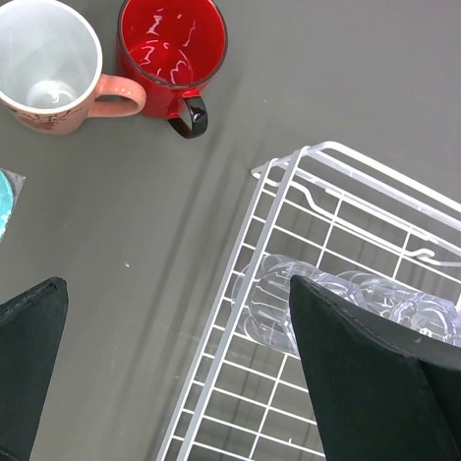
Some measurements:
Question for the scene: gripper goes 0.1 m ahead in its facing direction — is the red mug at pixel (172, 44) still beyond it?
yes

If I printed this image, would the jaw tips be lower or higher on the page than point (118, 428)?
higher

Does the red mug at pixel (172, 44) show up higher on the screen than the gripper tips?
yes

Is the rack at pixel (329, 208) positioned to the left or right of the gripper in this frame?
right

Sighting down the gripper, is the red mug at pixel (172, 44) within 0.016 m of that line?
no

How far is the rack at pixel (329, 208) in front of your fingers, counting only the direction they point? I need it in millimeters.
205 mm

